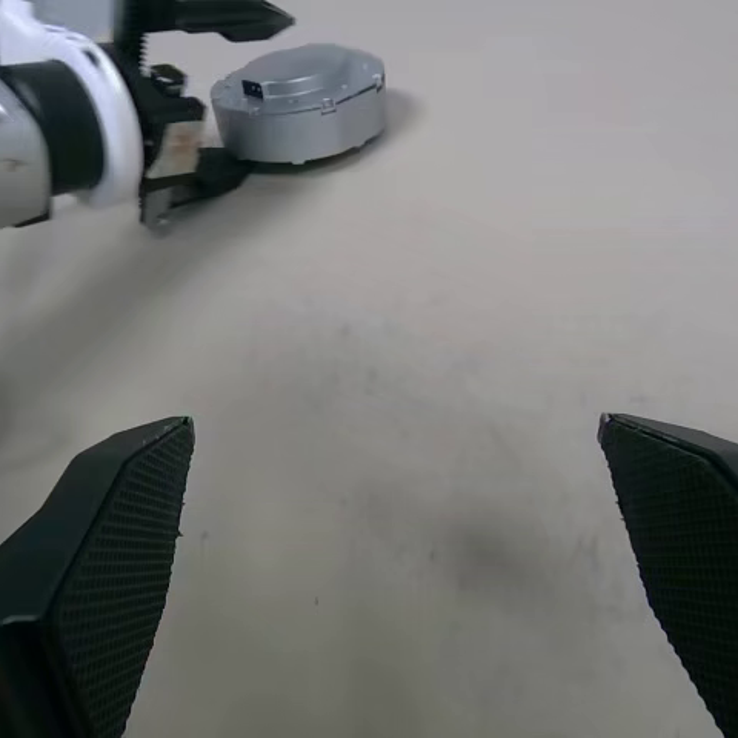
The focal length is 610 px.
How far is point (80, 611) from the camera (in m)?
0.061
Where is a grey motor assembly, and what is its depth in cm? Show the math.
Location: (306, 103)
Edge pixels: (218, 124), (385, 85)
Size in pixels = √((385 - 218)² + (124 - 85)²) = 171 px
Actual size ≈ 8.6 cm
Depth = focal length · actual size / size in pixels = 610 · 8.6 / 171 = 30.7 cm
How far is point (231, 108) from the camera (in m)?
0.299
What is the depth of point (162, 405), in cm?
22.4
